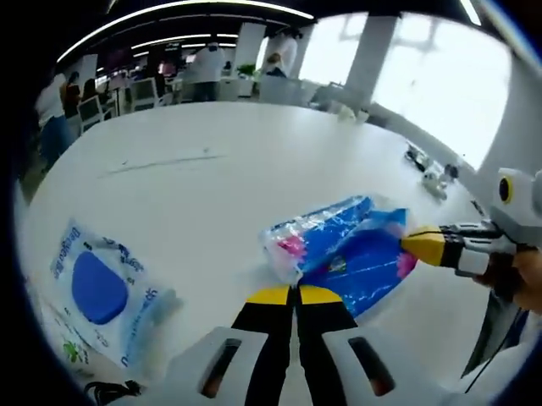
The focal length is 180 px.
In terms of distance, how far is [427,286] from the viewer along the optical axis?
203mm

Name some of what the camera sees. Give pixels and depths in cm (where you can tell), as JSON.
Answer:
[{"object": "blue wipes pack", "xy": [102, 292]}, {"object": "white table", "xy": [212, 186], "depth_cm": 26.4}, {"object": "blue plastic package", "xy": [339, 250], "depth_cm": 13.8}]

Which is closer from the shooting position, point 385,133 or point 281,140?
point 281,140

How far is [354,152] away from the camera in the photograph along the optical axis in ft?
1.706

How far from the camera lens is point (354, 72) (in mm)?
2147

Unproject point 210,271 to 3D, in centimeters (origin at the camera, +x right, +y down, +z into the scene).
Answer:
(-8.3, 6.5, 16.8)

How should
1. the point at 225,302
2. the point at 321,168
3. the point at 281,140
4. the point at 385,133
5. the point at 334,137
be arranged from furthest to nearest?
the point at 385,133 > the point at 334,137 > the point at 281,140 > the point at 321,168 > the point at 225,302

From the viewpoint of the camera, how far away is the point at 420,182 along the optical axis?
52.1cm

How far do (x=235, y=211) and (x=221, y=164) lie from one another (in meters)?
0.129

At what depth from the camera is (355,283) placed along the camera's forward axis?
130 mm

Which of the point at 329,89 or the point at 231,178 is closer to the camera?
the point at 231,178

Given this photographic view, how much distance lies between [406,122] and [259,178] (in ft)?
7.498

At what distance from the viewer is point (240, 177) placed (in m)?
0.296

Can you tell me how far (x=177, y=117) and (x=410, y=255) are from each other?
2.386ft

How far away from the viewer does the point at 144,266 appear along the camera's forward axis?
0.462ft

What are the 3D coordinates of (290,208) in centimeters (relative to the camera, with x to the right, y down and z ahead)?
(0.2, 0.0, 26.6)

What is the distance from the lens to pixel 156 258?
0.156m

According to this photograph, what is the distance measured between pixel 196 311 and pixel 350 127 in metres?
0.925
